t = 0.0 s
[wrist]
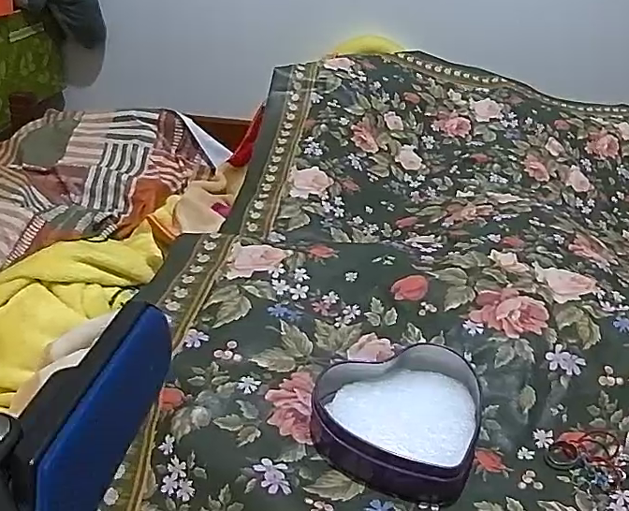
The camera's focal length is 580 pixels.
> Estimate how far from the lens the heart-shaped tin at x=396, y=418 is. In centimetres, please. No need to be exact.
~33 centimetres.
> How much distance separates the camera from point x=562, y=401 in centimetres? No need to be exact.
~36 centimetres.
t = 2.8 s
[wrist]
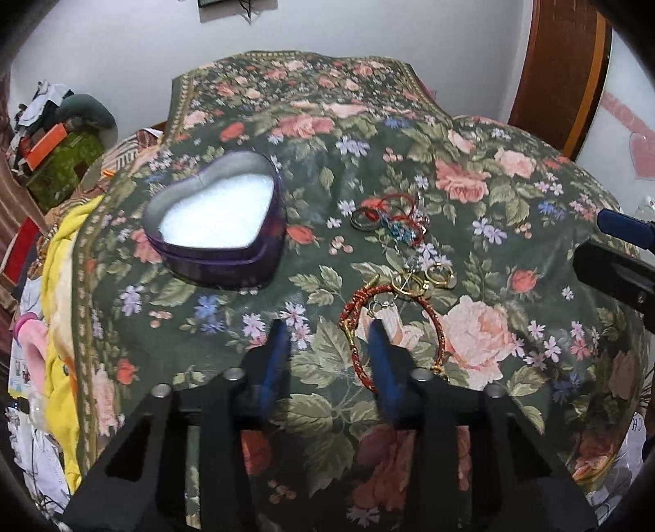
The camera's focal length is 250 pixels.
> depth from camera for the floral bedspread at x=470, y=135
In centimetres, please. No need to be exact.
~24 centimetres.
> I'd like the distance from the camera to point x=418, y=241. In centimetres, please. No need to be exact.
~16 centimetres.
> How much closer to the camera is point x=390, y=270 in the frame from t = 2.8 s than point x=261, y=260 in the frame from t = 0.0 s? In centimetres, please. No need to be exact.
33 centimetres.
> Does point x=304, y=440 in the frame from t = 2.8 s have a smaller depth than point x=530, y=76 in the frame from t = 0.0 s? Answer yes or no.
Yes.
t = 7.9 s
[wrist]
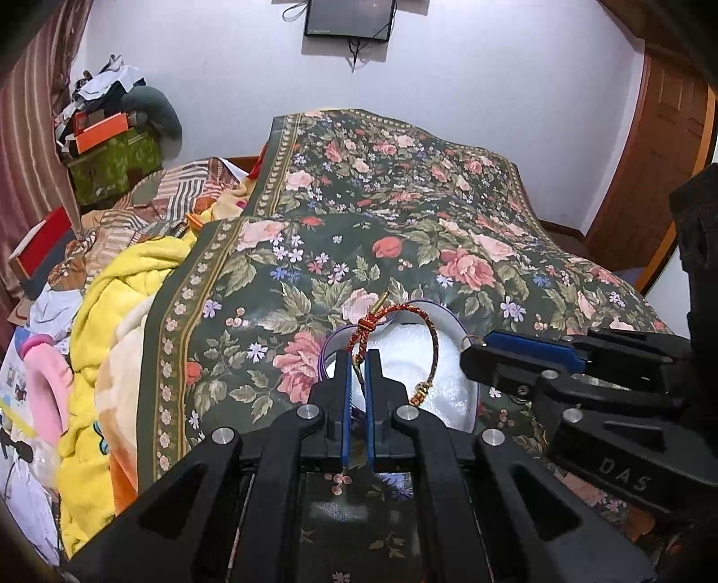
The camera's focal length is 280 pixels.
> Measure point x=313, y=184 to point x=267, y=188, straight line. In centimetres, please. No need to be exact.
~9 centimetres.
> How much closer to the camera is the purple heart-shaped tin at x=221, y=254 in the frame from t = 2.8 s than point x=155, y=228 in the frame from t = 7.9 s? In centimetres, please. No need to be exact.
44 centimetres.
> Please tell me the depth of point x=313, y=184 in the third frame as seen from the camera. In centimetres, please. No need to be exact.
~48 centimetres.
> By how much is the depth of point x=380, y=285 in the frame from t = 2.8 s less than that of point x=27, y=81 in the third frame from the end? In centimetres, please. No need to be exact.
136 centimetres.
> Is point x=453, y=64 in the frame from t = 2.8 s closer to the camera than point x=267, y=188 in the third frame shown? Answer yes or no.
No.
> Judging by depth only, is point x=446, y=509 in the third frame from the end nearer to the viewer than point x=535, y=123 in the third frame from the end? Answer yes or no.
Yes.
